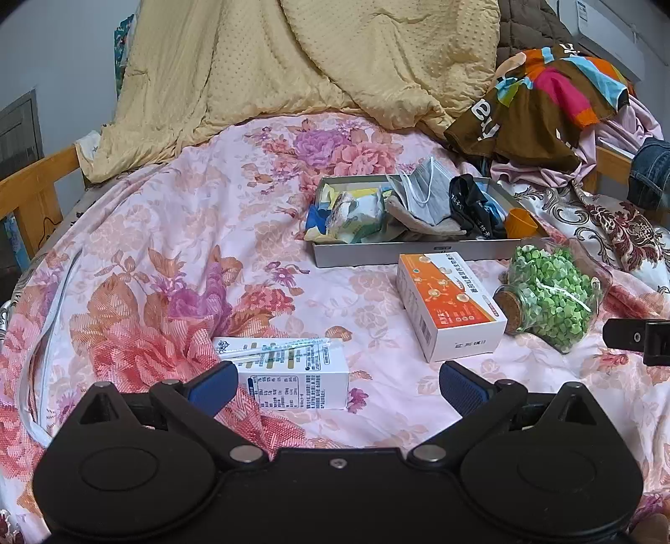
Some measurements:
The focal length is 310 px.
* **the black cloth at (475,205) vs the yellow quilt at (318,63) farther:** The yellow quilt
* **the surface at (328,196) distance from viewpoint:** 565mm
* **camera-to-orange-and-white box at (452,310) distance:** 283mm
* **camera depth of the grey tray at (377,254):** 404mm
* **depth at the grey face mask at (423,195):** 402mm
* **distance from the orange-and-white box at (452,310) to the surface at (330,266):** 188mm
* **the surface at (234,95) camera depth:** 659mm
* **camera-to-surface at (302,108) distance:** 679mm
